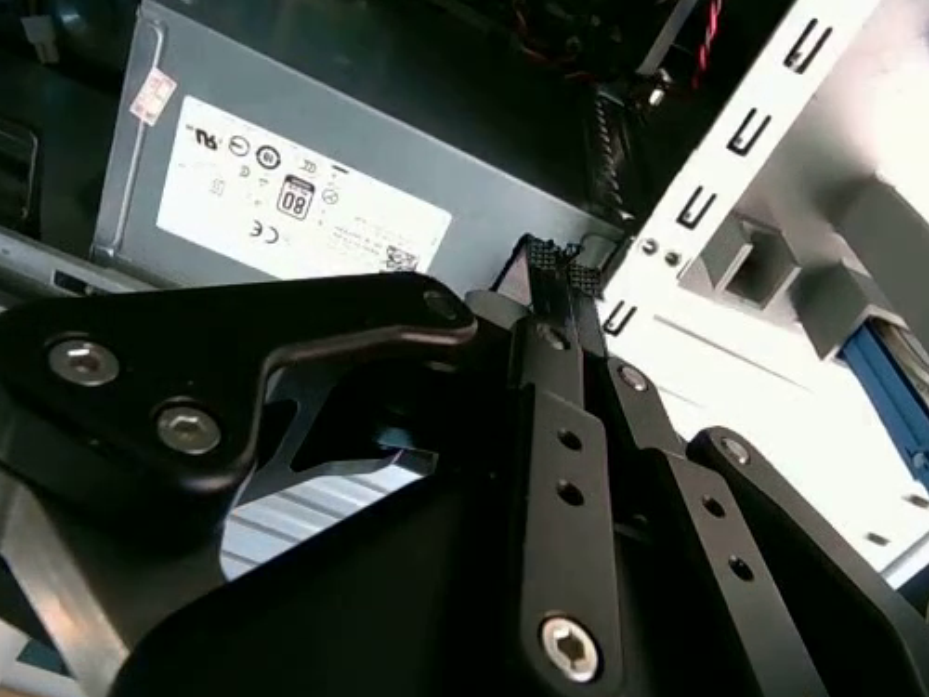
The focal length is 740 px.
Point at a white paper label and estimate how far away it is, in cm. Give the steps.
Position in the image: (255, 197)
Opposite edges: (171, 160), (419, 271)
Size in pixels = √((419 − 171)² + (271 − 160)²) = 272 px
Actual size ≈ 7.5 cm
Depth = focal length × actual size / size in pixels = 740 × 7.5 / 272 = 20.4 cm
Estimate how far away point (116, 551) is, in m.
0.07
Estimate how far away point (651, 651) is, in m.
0.08
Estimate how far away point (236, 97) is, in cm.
19.3
